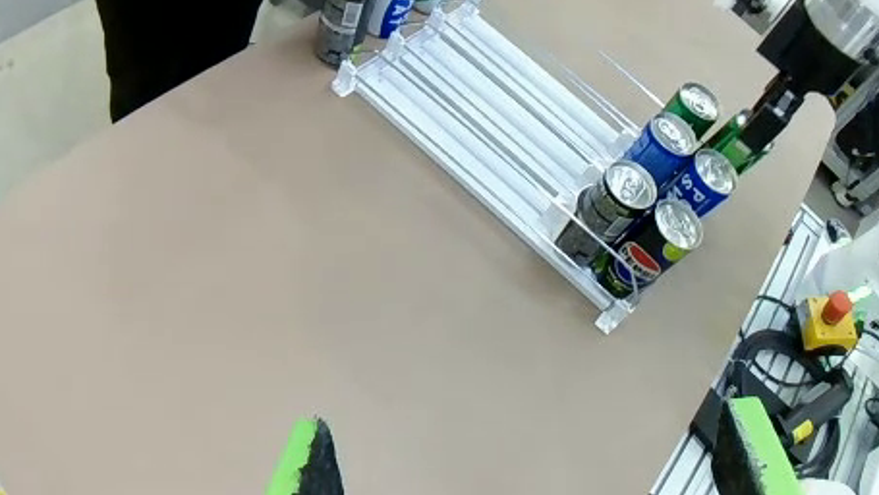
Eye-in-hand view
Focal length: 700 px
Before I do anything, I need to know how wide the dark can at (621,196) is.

approx. 5.1 cm

